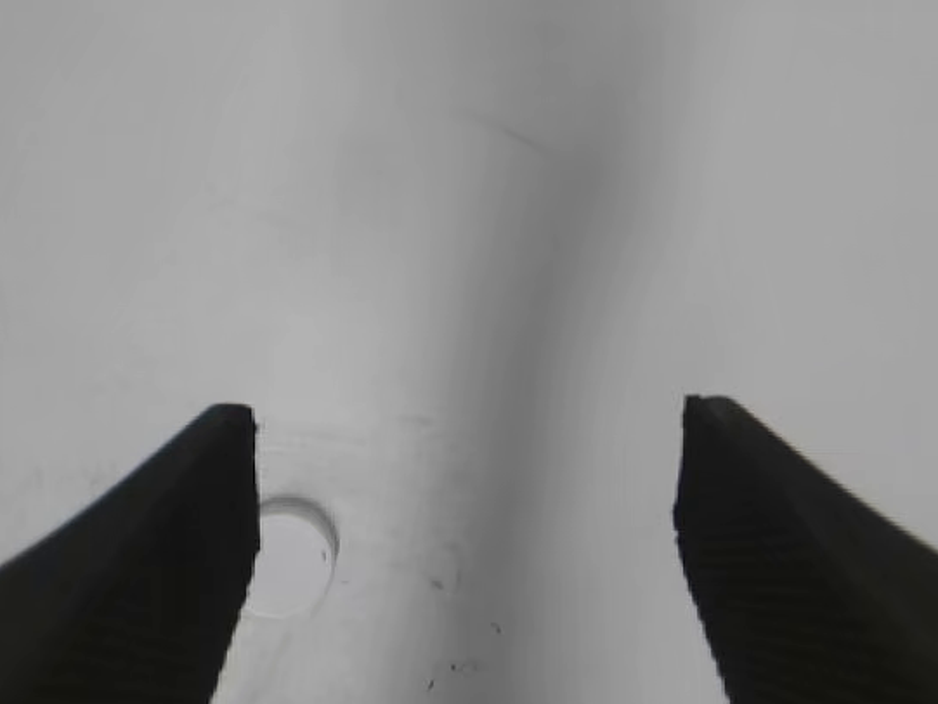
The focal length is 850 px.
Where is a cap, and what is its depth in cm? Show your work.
Pixel: (292, 557)
Edge pixels: (285, 620), (303, 500)
Size in the image = sqrt((303 - 285)^2 + (620 - 500)^2) = 121 px
Actual size: about 4.5 cm
Depth = focal length * actual size / size in the image = 850 * 4.5 / 121 = 31.6 cm
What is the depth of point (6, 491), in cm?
30.6
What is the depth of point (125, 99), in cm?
30.1
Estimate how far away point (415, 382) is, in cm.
31.6
